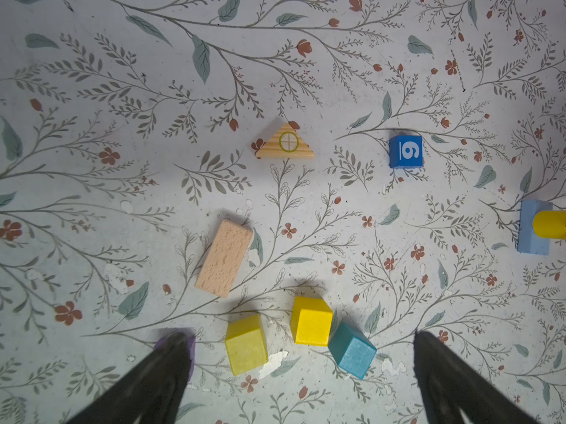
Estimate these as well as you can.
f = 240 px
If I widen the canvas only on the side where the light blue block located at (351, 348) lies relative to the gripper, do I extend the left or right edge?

right

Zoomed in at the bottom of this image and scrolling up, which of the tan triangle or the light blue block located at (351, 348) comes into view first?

the light blue block

